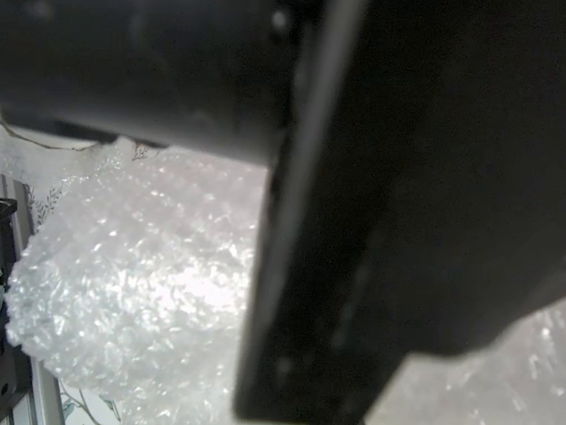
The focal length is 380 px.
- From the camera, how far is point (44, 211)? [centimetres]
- Approximately 39.5 centimeters.
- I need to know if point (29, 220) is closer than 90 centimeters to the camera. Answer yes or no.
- Yes.
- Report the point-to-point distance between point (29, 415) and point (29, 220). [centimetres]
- Approximately 17.0 centimeters.
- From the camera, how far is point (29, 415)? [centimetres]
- Approximately 32.8 centimeters.
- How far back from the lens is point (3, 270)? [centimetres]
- Approximately 38.4 centimeters.
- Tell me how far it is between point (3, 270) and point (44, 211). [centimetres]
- Approximately 5.9 centimeters.
